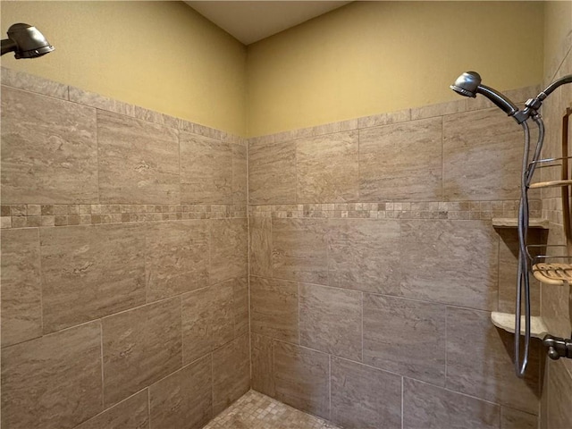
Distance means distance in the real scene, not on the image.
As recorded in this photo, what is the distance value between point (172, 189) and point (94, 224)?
38 centimetres

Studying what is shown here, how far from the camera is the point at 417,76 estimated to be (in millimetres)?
1333

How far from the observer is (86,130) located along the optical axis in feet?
3.59

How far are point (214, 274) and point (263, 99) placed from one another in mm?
1127

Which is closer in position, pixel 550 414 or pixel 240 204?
pixel 550 414

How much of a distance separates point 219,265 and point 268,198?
504mm

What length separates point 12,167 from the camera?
916mm

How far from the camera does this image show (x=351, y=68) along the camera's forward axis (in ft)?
4.92

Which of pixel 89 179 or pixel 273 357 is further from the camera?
pixel 273 357

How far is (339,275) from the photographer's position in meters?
1.54

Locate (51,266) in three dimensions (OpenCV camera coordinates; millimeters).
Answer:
(-830, 185, 1000)

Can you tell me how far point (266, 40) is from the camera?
70.4 inches

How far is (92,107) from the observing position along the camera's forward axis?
3.65ft

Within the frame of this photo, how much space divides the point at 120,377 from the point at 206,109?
1.37 m

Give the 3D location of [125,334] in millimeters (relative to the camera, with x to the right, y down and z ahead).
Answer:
(-687, 515, 1212)

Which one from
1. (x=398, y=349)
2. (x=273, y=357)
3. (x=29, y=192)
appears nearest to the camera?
(x=29, y=192)

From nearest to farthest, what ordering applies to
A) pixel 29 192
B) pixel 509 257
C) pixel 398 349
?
1. pixel 29 192
2. pixel 509 257
3. pixel 398 349

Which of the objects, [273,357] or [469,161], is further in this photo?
[273,357]

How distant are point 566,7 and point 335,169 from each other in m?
0.97

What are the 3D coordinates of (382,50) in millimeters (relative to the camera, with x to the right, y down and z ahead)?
(485, -819, 1413)

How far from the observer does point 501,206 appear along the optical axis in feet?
3.80

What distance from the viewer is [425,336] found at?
132cm

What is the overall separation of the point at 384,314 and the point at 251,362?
99cm
